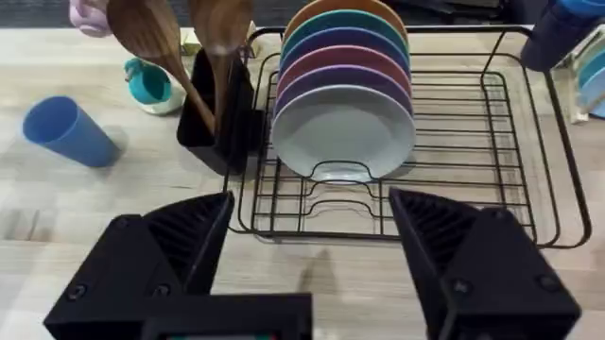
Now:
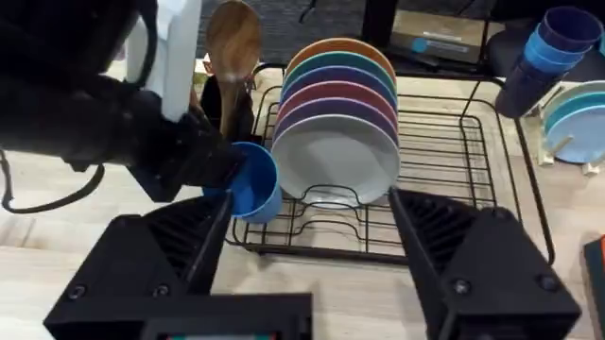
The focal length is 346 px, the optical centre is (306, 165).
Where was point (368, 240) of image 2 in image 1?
[382, 217]
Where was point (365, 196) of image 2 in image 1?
[377, 170]
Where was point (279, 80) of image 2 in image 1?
[279, 46]
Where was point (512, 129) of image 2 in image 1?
[541, 85]
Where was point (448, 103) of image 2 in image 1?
[468, 59]
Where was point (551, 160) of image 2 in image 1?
[586, 117]
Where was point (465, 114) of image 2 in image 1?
[487, 71]
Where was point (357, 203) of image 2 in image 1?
[370, 178]
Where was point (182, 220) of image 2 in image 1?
on the gripper
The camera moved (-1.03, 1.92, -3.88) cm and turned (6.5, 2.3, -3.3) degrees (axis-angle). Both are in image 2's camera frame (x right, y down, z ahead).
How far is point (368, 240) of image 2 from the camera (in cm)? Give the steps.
Match in image 1: (382, 217)
Lens distortion: small
Without the rotation = (382, 217) rotated by (-6.5, -2.3, 3.3) degrees = (365, 261)
Parallax in y = 261 - 240 = 21 px
Pixels from centre = 261 - 165 = 96 px
Depth = (focal length × move down - pixels from centre × move ahead) / parallax = (346 × 1.92 - 96 × (-3.88)) / 21 = (664.32 - (-372.48)) / 21 = 1036.8 / 21 = 49.4 cm
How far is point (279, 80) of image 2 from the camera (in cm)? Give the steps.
Match in image 1: (279, 46)
Lens distortion: small
Without the rotation = (279, 46) rotated by (-6.5, -2.3, 3.3) degrees = (272, 86)
Parallax in x = 272 - 279 = -7 px, too small to triangulate
Estimated depth ≈ 67.0 cm
